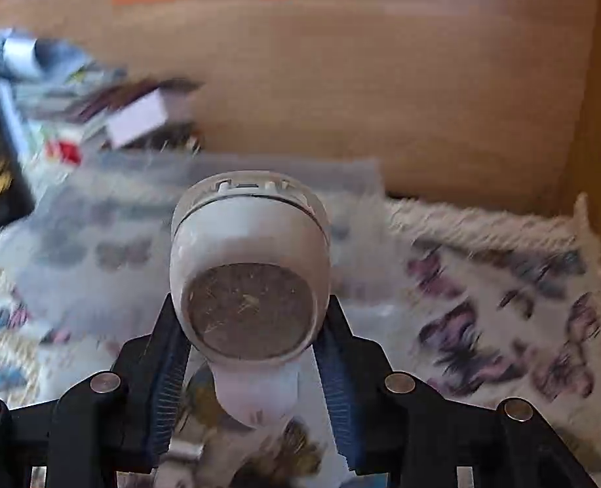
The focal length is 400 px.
**How far does the camera sit from the point at (527, 363)? A rough figure will do.**
25 centimetres from the camera.

**How far does the camera sit from the point at (236, 42)? A rough figure will do.**
38 centimetres from the camera.

**How far does the camera sit from the point at (114, 316)? A rough figure will do.**
28 centimetres from the camera.

**How far does the camera sit from the point at (585, 257)? A rough figure will do.**
30 centimetres from the camera.

